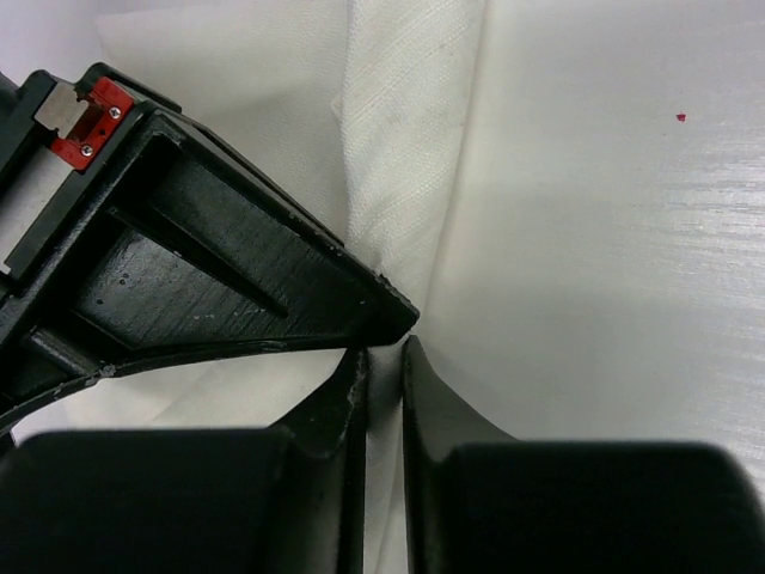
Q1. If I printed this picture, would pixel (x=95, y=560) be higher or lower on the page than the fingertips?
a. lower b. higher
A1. a.

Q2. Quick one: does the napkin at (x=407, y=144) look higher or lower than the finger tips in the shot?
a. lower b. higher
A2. b.

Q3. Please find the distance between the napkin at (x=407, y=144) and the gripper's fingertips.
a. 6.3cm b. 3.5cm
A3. a.

